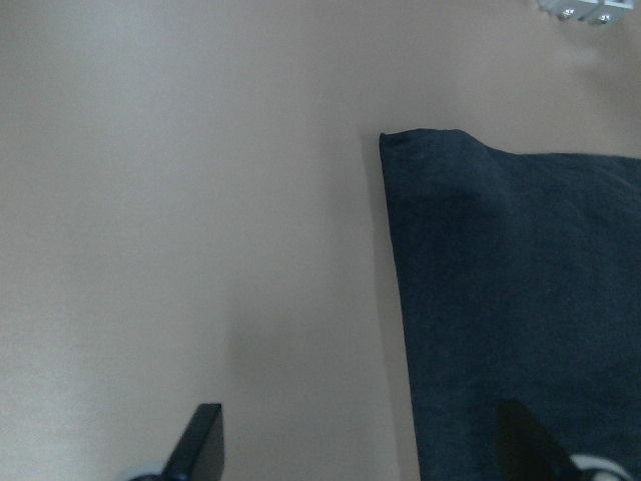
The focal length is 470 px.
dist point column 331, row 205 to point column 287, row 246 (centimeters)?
3.7 cm.
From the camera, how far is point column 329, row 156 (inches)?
11.3 in.
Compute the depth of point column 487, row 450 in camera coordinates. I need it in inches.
10.0 in.
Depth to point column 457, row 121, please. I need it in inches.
12.3 in.
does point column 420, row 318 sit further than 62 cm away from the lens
No.
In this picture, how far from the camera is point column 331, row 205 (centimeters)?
27.8 cm.
